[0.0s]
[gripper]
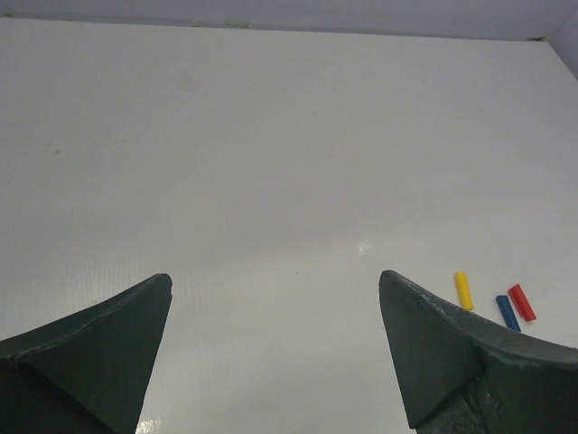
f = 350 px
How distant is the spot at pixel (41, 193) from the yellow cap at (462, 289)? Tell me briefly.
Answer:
Approximately 45.1 centimeters.
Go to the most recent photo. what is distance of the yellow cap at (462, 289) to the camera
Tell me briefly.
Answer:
Close to 38.8 centimeters.
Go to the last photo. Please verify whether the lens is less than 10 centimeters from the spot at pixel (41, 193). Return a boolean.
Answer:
false
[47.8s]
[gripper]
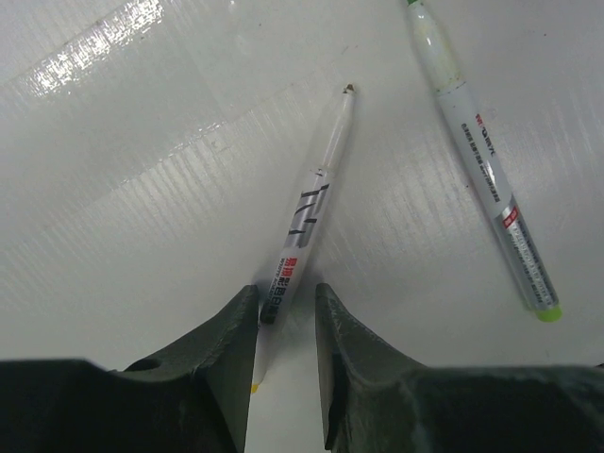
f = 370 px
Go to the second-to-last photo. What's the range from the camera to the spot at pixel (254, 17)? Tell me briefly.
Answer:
About 54.9 centimeters.
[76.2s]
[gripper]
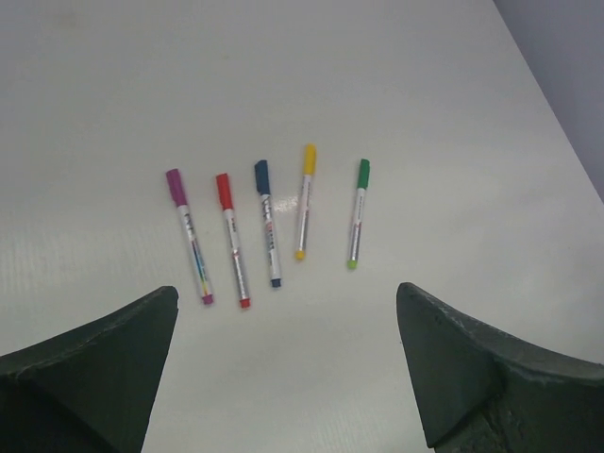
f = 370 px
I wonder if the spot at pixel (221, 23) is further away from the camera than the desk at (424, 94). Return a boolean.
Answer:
false
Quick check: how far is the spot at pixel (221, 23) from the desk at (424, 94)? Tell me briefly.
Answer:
That's roughly 30.6 centimeters.
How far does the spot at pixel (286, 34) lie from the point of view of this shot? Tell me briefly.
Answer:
49.4 centimeters from the camera.
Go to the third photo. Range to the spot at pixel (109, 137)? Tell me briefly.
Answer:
36.6 centimeters from the camera.
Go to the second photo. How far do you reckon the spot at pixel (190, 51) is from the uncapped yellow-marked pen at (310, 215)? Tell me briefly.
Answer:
About 6.8 centimeters, straight-line.
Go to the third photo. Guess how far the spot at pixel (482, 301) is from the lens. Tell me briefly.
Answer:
45.8 centimeters from the camera.
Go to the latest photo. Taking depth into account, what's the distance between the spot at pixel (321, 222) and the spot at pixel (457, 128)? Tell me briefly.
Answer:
Around 28.7 centimeters.
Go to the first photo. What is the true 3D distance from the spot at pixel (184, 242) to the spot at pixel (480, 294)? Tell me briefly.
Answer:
Approximately 33.2 centimeters.
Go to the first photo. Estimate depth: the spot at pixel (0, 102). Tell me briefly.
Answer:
I'd estimate 37.7 centimeters.
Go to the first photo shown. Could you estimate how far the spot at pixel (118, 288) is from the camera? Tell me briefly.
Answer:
31.6 centimeters, roughly.
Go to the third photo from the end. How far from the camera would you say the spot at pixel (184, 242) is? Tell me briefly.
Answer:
Around 35.0 centimeters.
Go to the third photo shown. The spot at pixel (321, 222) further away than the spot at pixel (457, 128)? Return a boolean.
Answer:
false
